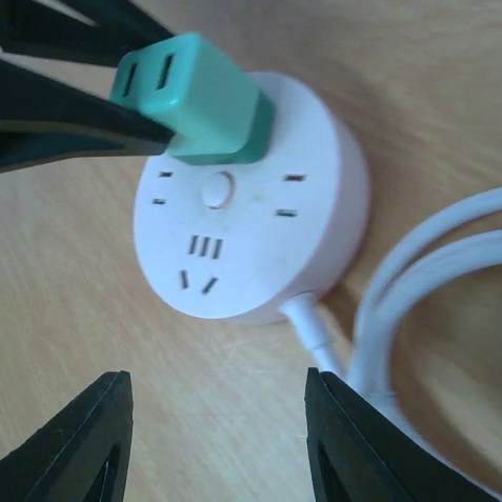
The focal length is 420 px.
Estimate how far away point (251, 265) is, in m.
0.149
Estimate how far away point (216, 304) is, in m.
0.153
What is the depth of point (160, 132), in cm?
13.4
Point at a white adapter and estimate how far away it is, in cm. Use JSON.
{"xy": [236, 239], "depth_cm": 15.5}
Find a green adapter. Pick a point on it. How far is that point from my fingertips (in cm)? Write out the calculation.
Where the fingertips would meet: at (218, 393), depth ≈ 9.5 cm
Green adapter: at (180, 81), depth ≈ 12.2 cm
Ahead = object depth − fingertip depth = 12.2 − 9.5 = 2.7 cm
Right of the fingertips ≈ -1.1 cm
Down from the fingertips ≈ -8.2 cm
Straight-line distance = √(ahead² + right² + down²) = √(2.7² + (-1.1)² + (-8.2)²) = 8.7 cm
